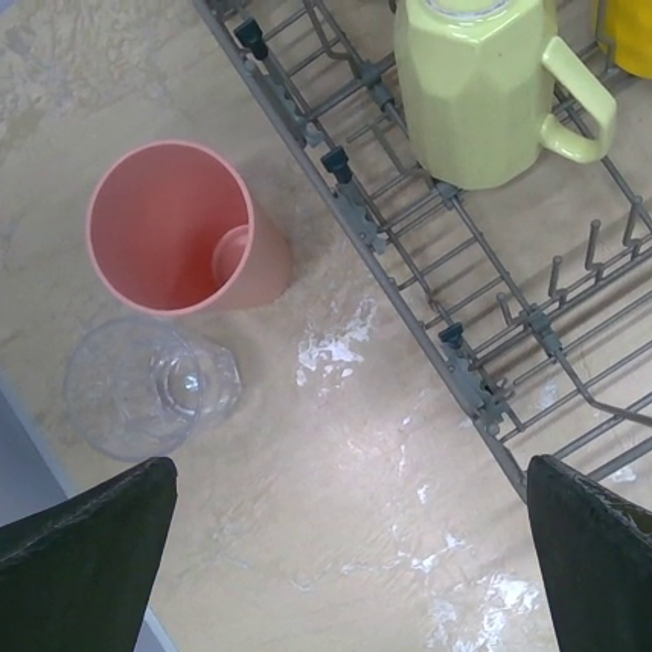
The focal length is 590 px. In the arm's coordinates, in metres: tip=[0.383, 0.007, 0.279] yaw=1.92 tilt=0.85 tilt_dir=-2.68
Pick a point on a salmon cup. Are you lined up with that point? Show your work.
Salmon cup: pixel (171, 229)
Going straight down, the gripper lands at: (417, 411)
Gap right in the image ≈ -0.144 m
Gap up in the image ≈ 0.113 m
Image right, in the arm's axes = (cos(yaw), sin(yaw)) = (cos(1.92), sin(1.92)) = (-0.342, 0.940)
Image up, in the arm's axes = (-sin(yaw), cos(yaw)) = (-0.940, -0.342)
Move = gap right * image right + gap up * image up = -0.144 * (-0.342, 0.940) + 0.113 * (-0.940, -0.342) = (-0.057, -0.174) m
Goal = tip + move = (0.383, 0.007) + (-0.057, -0.174) = (0.326, -0.167) m
Distance to move = sqrt((-0.057)^2 + (-0.174)^2) = 0.183 m
Lined up (within 0.02 m)? 0.183 >= 0.02, so no
